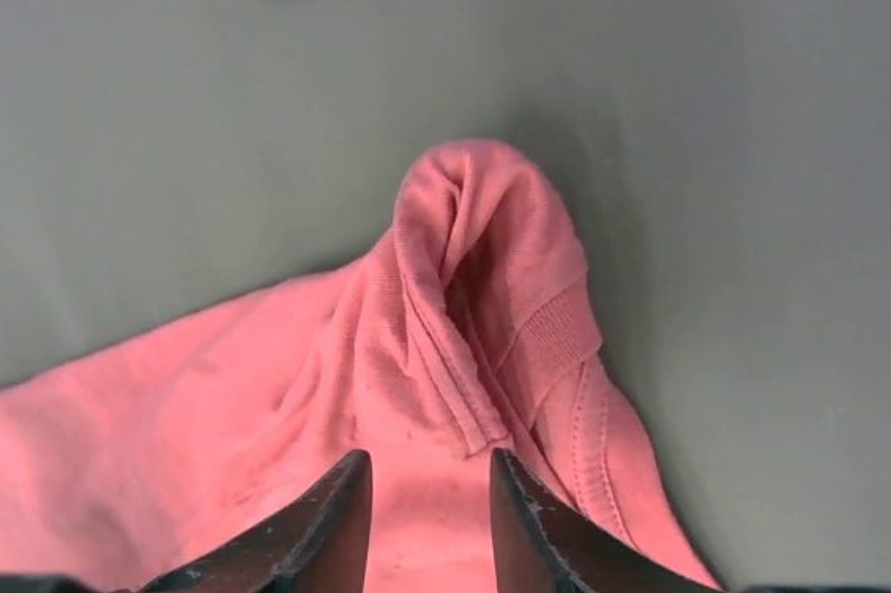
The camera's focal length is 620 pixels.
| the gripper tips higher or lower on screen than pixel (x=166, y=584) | higher |
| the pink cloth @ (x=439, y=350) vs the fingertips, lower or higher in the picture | higher |
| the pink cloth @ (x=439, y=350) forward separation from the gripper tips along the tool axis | 32mm |
